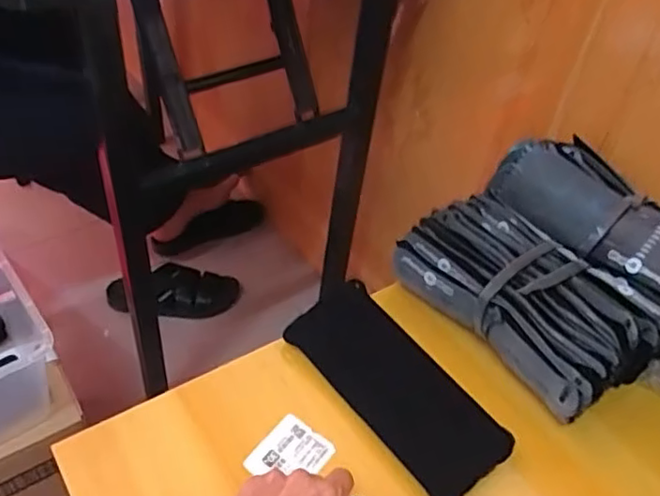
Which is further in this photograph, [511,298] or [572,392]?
[511,298]

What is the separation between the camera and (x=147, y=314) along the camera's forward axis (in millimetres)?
1194

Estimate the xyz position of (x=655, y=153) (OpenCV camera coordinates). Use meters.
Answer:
(0.336, -0.097, 0.651)

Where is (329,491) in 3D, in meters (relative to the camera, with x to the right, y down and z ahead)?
(0.000, 0.159, 0.396)

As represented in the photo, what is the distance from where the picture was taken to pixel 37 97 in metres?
0.771

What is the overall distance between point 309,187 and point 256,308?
375 mm

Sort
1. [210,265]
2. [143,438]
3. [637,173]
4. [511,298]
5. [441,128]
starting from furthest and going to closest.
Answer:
[210,265] > [441,128] > [637,173] > [511,298] > [143,438]

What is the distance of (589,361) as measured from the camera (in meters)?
0.479

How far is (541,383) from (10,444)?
572mm

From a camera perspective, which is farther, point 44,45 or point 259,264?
point 259,264

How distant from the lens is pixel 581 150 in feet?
2.126

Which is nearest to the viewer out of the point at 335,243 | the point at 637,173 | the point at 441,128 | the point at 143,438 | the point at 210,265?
the point at 143,438

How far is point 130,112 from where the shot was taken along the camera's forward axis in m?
0.831

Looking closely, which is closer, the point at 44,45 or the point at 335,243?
the point at 44,45

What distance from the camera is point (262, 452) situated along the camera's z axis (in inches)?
18.72

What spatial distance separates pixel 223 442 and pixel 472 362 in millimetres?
227

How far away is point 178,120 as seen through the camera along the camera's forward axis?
77.2 cm

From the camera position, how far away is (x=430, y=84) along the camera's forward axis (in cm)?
84.7

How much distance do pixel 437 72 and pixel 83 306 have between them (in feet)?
2.645

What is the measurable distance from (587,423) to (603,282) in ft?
0.392

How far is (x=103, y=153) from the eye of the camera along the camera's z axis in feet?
2.865

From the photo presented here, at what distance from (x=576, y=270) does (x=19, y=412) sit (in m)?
0.611

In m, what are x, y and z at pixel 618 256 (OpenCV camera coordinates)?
(0.260, 0.008, 0.566)
